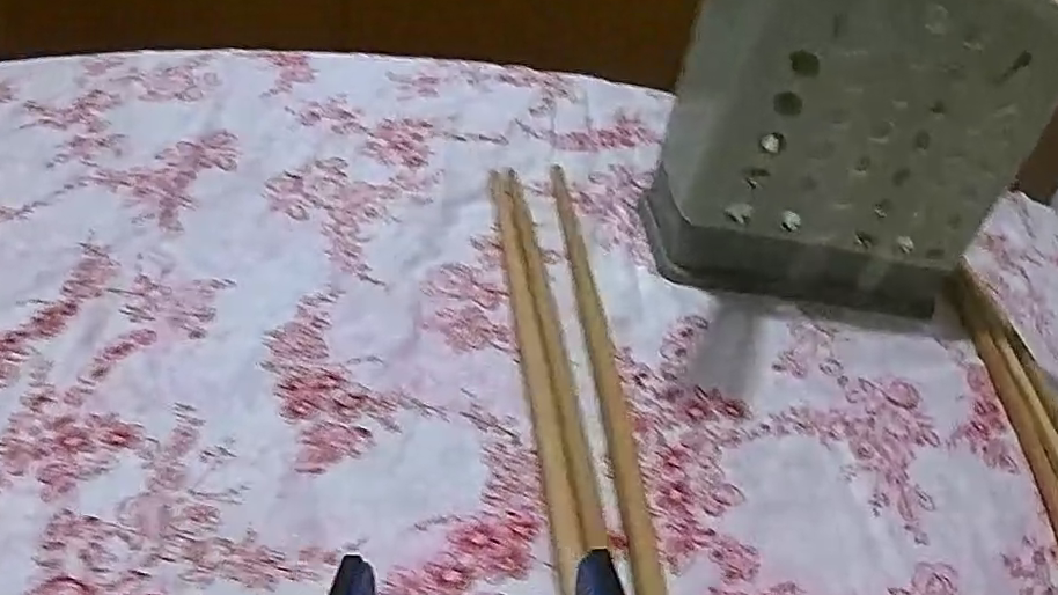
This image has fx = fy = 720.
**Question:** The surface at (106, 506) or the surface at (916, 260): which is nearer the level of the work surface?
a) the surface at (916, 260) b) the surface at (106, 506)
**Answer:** b) the surface at (106, 506)

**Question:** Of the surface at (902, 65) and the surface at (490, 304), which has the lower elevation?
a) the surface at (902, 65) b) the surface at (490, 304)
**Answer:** b) the surface at (490, 304)

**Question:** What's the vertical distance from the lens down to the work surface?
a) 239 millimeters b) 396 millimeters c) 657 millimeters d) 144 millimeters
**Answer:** d) 144 millimeters

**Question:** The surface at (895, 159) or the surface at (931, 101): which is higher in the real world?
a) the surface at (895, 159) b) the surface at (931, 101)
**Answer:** b) the surface at (931, 101)

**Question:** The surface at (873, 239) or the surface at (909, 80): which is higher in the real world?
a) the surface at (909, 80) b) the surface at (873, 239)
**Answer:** a) the surface at (909, 80)

